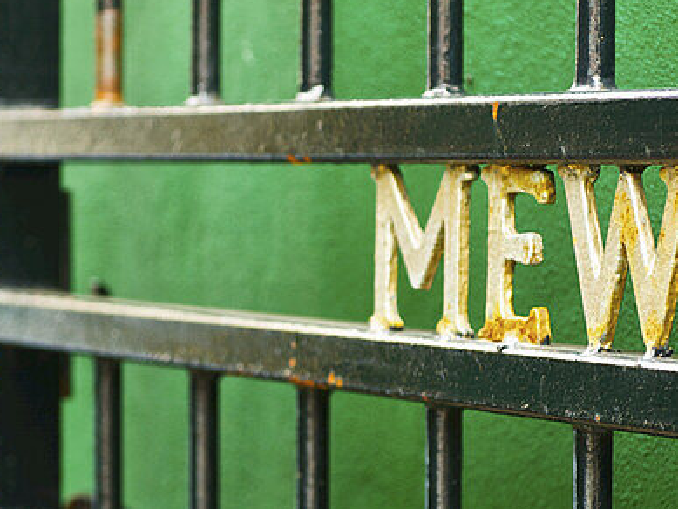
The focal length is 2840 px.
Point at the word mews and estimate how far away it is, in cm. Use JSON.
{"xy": [589, 251], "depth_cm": 121.5}
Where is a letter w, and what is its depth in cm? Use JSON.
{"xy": [631, 251], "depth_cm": 119.6}
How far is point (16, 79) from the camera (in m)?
1.638
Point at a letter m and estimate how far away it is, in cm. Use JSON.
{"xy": [422, 246], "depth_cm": 131.2}
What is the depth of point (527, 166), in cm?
124.1
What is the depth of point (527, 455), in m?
1.534
